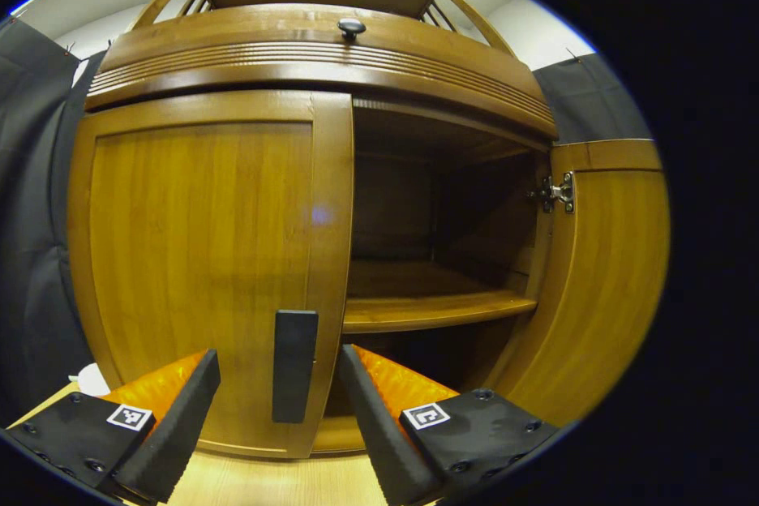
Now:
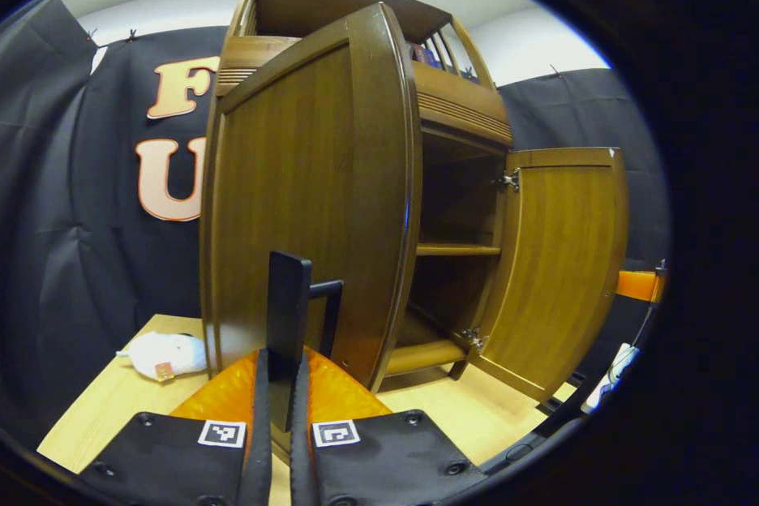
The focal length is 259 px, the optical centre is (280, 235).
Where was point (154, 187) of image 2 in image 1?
hidden
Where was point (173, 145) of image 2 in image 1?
hidden
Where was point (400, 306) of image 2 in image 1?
moved
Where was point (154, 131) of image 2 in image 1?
hidden
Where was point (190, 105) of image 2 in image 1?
hidden
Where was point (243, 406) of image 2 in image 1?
on the gripper
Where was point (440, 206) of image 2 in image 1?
[457, 227]
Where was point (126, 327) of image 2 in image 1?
hidden
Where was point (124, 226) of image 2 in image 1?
hidden
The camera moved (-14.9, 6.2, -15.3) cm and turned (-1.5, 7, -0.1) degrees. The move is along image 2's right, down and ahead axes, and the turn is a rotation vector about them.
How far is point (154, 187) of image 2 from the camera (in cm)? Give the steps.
Match in image 1: hidden, so can't triangulate
Depth by eye: about 81.7 cm
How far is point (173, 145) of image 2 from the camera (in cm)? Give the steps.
Match in image 1: hidden, so can't triangulate
Depth by eye: about 80.2 cm
